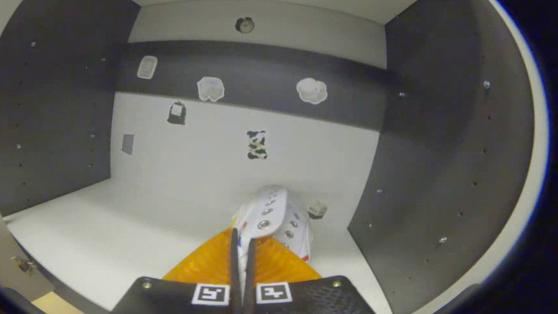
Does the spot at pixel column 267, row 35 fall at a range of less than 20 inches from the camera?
yes
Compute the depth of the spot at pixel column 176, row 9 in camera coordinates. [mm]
254 millimetres
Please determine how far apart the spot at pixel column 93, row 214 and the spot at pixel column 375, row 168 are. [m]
0.464 metres
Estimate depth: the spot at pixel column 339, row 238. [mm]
340 millimetres
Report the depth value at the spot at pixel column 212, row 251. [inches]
4.3 inches
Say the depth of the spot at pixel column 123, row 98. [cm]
29.3 centimetres
